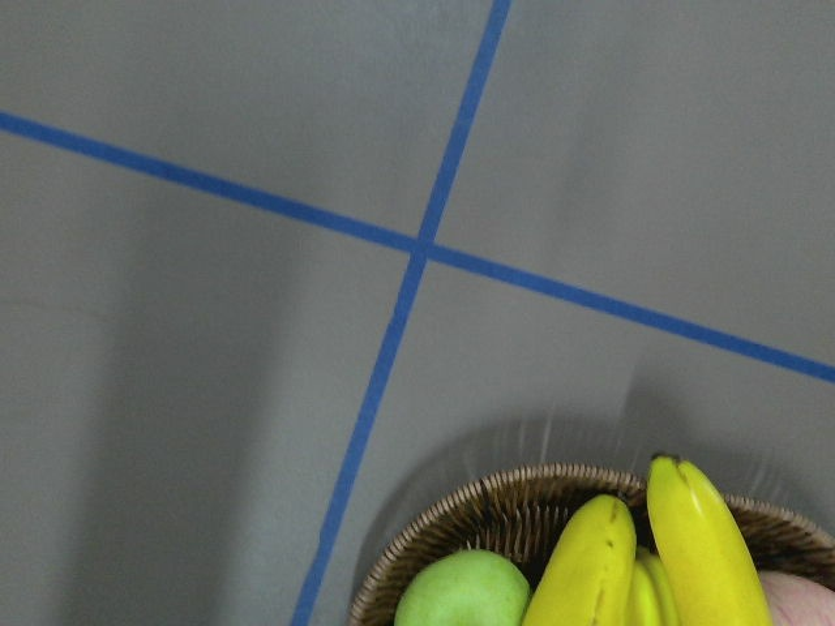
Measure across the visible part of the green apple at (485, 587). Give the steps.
Real size ≈ 6.4 cm
Edges: (407, 587), (529, 587)
Apparent size = 529 - 407 = 122 px
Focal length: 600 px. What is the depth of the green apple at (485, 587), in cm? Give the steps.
Distance = focal length · real size / apparent size = 600 · 6.4 / 122 = 31.5 cm
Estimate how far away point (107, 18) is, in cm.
32.7
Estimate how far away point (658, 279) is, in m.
0.364
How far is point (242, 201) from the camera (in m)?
0.339
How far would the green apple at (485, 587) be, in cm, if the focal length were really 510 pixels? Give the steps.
Distance = focal length · real size / apparent size = 510 · 6.4 / 122 = 26.8 cm
